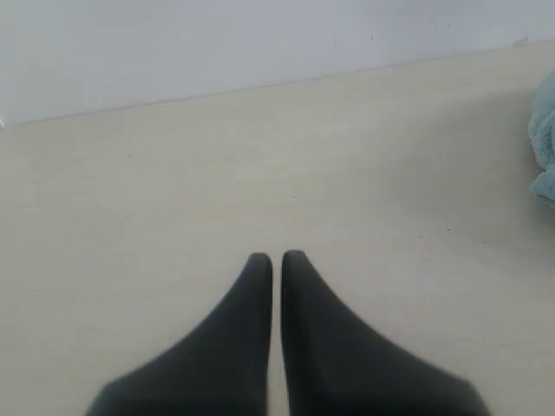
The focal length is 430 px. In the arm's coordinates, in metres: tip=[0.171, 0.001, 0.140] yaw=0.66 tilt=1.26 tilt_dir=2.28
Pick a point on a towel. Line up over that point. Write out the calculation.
Towel: pixel (545, 144)
Spot straight below the gripper: below the image
Gap right in the image ≈ 0.212 m
Gap up in the image ≈ 0.239 m
Image right, in the arm's axes = (cos(yaw), sin(yaw)) = (cos(0.66), sin(0.66)) = (0.790, 0.613)
Image up, in the arm's axes = (-sin(yaw), cos(yaw)) = (-0.613, 0.790)
Move = gap right × image right + gap up × image up = 0.212 × (0.790, 0.613) + 0.239 × (-0.613, 0.790) = (0.021, 0.319) m
Target = tip + move = (0.171, 0.001) + (0.021, 0.319) = (0.192, 0.320) m
Length of the move = √(0.021² + 0.319²) = 0.320 m
Already lined up (within 0.02 m)? 0.320 ≥ 0.02, so no
